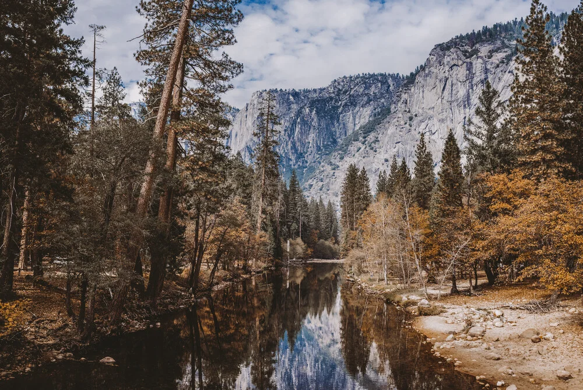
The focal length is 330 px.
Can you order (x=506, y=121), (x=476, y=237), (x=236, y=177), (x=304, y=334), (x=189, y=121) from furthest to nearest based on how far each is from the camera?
(x=236, y=177), (x=506, y=121), (x=476, y=237), (x=304, y=334), (x=189, y=121)

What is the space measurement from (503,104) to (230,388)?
1275 inches

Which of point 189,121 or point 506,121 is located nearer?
point 189,121

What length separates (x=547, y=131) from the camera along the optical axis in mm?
20578

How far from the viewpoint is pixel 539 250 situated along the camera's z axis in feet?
50.4

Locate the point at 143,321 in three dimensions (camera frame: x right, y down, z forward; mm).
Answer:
(-7053, 6024, 15523)

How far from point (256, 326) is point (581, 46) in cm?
2622

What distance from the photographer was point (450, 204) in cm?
2952

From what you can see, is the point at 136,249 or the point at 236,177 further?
the point at 236,177

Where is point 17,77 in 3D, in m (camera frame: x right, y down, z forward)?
(-9.65, -4.11, 11.44)

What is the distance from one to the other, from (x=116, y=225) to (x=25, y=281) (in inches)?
373

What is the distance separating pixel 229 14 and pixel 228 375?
14.3 meters

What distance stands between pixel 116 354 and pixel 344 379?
7.91 metres

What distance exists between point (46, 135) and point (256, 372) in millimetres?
11765

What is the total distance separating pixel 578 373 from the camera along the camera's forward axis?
930 centimetres

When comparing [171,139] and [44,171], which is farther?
[171,139]

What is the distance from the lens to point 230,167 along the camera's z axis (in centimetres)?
2223

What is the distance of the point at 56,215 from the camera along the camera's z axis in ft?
38.5

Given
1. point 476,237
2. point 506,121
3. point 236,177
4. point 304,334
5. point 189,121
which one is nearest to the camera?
point 189,121

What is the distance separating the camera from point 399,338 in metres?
15.6

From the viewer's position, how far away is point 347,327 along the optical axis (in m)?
18.8

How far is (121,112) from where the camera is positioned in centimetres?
1291

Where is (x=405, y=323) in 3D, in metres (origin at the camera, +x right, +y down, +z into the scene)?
(6.46, 7.29, 18.44)
